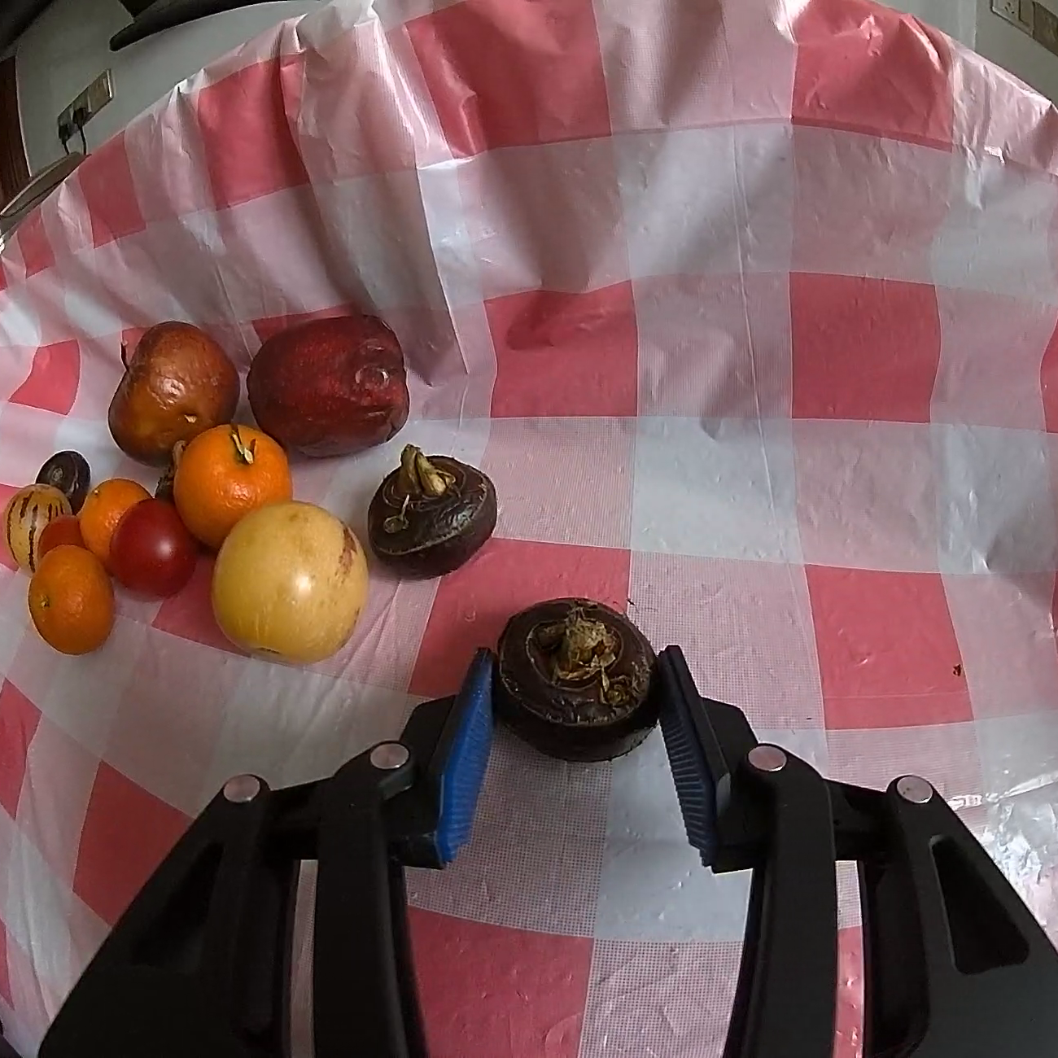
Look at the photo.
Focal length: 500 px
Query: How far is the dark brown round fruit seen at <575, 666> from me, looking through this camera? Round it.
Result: 10cm.
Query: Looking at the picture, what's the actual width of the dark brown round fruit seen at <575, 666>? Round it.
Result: 3cm.
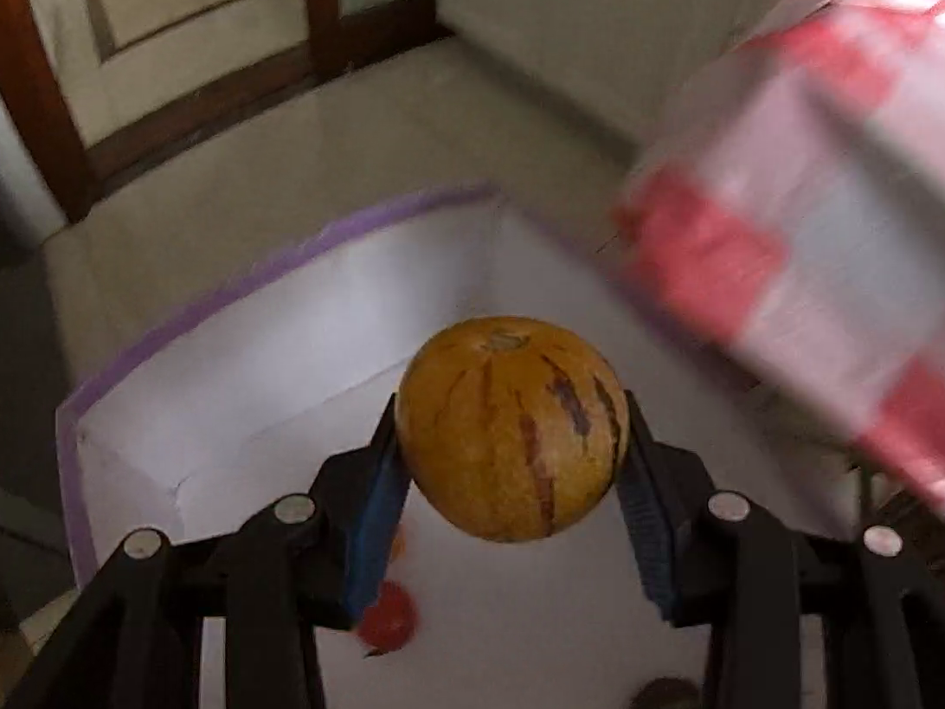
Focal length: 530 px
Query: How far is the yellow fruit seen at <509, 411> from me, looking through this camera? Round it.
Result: 8cm.
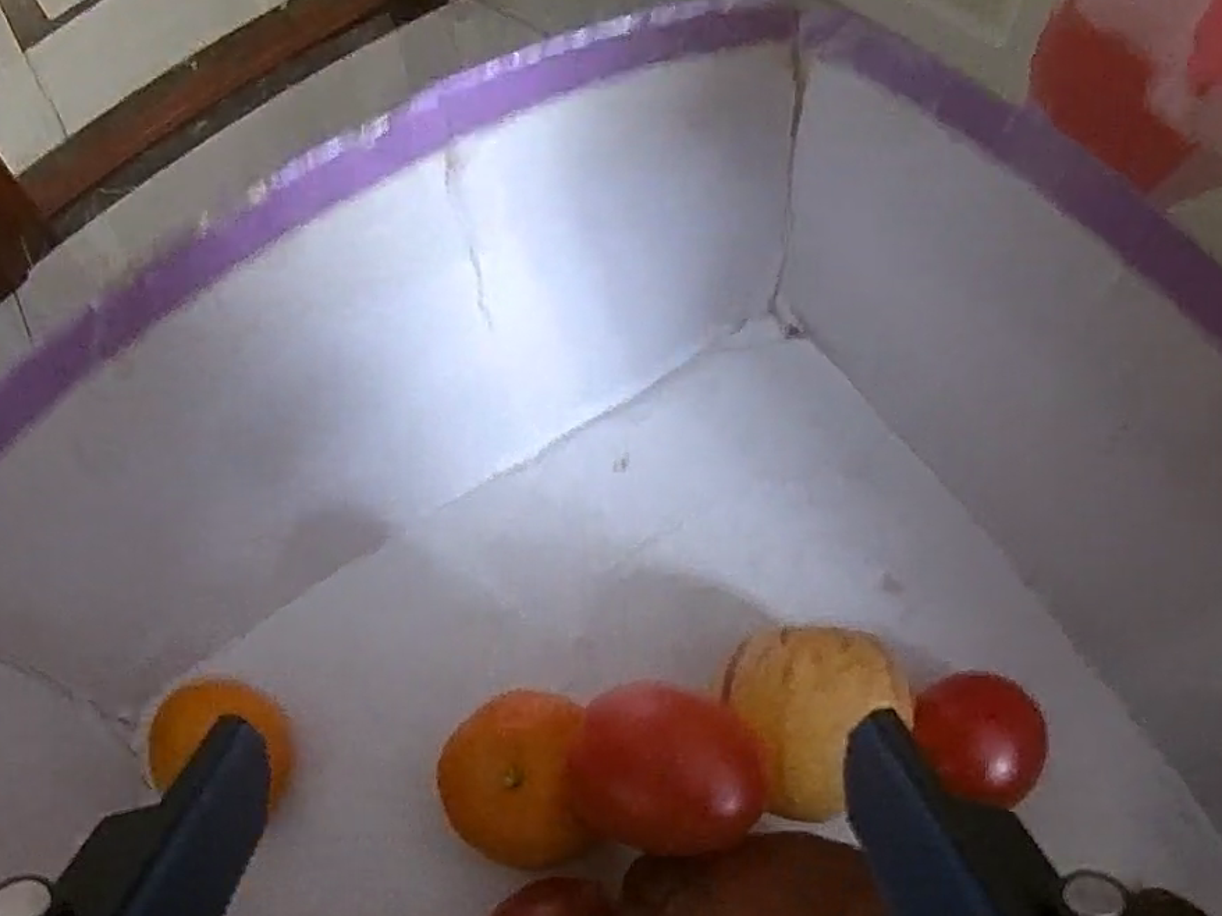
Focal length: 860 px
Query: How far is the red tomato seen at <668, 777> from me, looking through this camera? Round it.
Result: 15cm.
